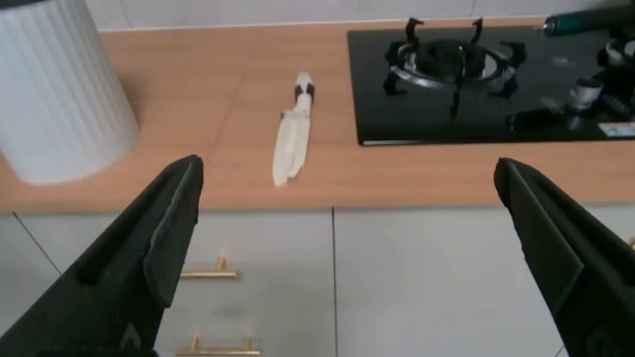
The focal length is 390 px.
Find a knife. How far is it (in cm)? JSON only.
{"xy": [293, 143], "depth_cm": 49.9}
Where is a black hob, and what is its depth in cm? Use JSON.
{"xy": [515, 66], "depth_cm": 67.2}
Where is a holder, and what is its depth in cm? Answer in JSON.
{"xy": [44, 77], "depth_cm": 40.8}
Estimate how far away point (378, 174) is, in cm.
47.2
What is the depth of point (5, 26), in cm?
36.7
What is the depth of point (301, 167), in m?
0.476
